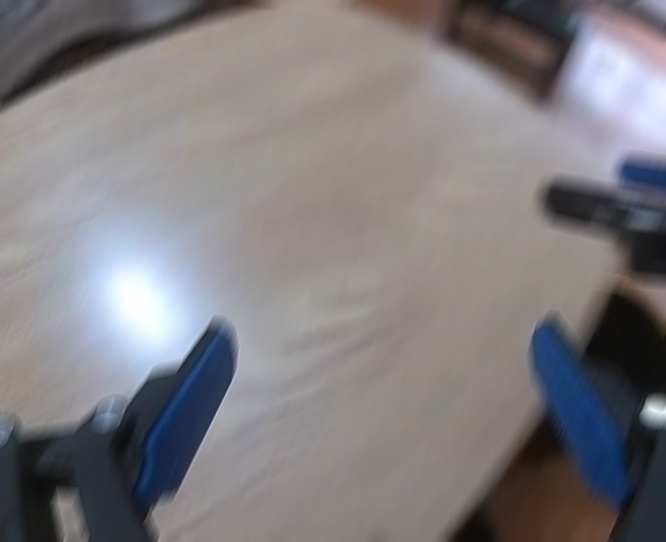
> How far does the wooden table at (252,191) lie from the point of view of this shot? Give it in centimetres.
30.5cm or so.
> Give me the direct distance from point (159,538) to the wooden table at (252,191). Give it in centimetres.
That's roughly 23.7cm.
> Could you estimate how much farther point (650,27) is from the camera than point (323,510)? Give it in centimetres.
Around 188.6cm deeper.
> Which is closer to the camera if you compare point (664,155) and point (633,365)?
Should be point (633,365).
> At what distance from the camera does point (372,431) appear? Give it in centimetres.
Depth: 22.1cm.
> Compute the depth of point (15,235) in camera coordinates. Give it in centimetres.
Approximately 26.2cm.
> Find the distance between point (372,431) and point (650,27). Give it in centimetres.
Straight line: 343.3cm.
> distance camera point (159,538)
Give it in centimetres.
It's 17.8cm away.
